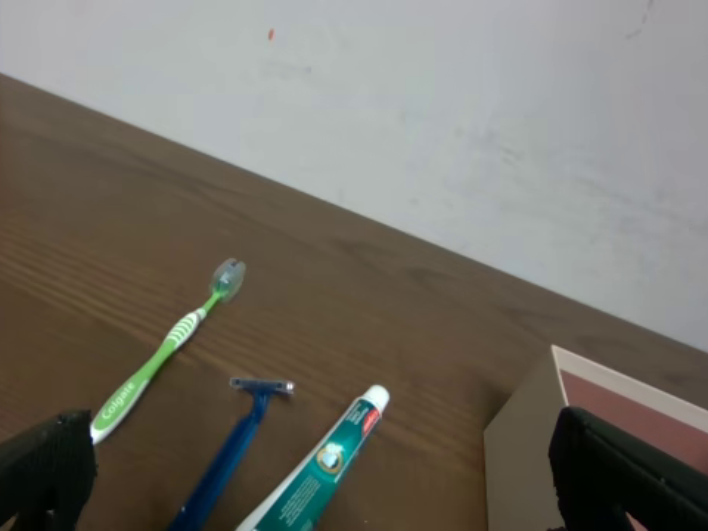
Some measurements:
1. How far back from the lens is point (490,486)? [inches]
12.3 in, roughly.
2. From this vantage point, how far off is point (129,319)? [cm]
Close to 33.2 cm.
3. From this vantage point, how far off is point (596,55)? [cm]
Depth: 50.7 cm.
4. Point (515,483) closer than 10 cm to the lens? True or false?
false
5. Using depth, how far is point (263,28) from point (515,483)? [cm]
About 51.0 cm apart.
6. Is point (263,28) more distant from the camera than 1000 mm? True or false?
false
